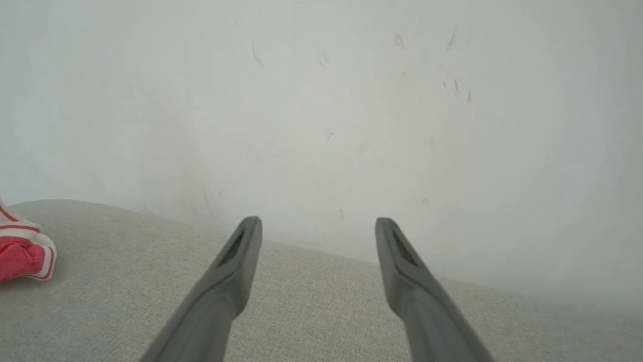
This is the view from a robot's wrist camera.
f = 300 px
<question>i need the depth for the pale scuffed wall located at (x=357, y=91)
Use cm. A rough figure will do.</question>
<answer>41</answer>
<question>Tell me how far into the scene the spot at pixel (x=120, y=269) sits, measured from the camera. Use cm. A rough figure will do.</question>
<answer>30</answer>
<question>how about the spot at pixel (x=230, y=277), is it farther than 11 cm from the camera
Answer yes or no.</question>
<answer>no</answer>
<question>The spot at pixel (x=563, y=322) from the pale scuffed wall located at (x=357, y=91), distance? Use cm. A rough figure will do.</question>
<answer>34</answer>
